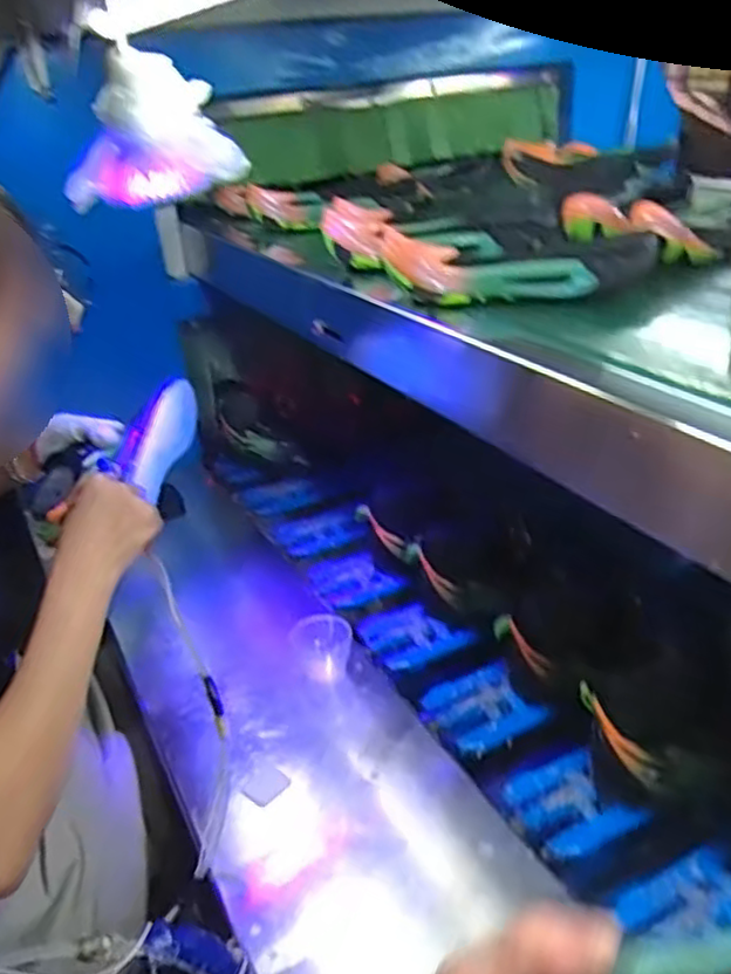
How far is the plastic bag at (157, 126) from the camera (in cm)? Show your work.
Edge pixels: (70, 172), (250, 172)
Real span ≈ 15.9 cm
Span in the image = 250 − 70 = 180 px
Focal length ≈ 780 px
Depth = focal length × real span / span in the image = 780 × 15.9 / 180 = 68.9 cm
